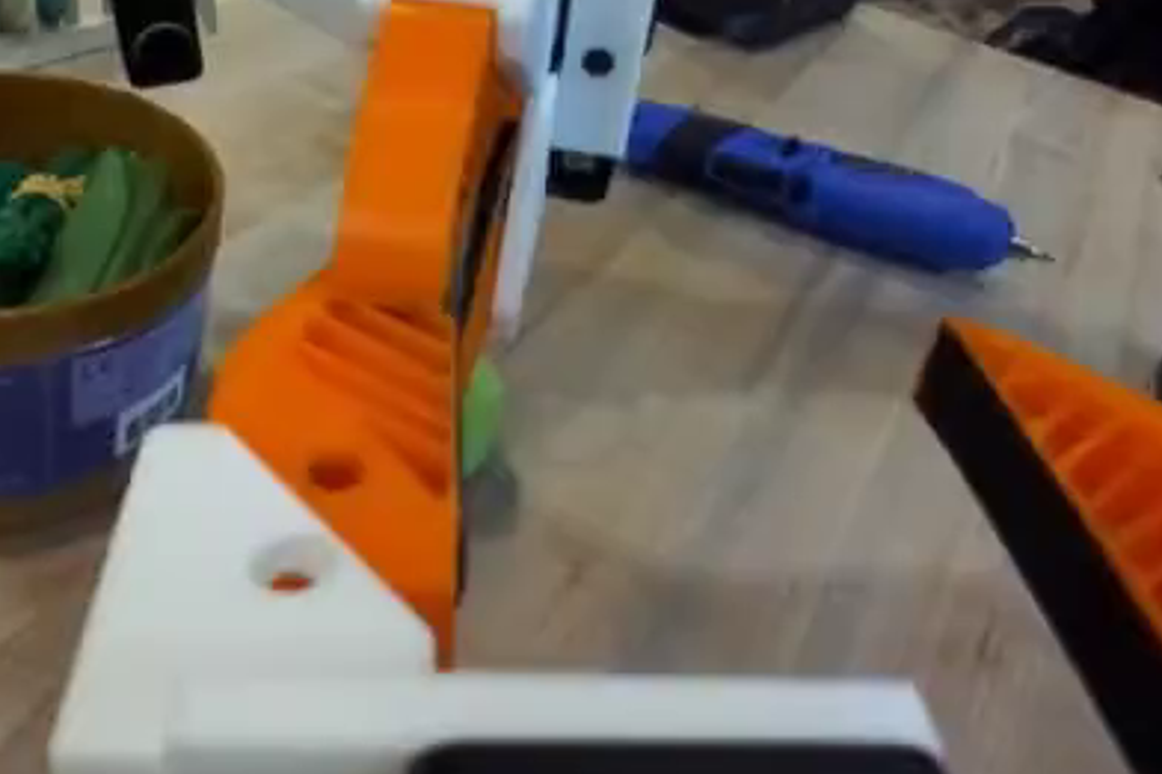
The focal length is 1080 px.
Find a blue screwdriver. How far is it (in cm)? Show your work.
Position in the image: (870, 206)
Endpoints: (828, 239), (851, 156)
Size in the image = sqrt((851 - 828)^2 + (239 - 156)^2) = 86 px
Physical size ≈ 4.4 cm
Distance from the camera = focal length * physical size / size in the image = 1080 * 4.4 / 86 = 55.3 cm
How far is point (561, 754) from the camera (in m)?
0.08
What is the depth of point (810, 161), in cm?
56.1
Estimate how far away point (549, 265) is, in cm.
51.4
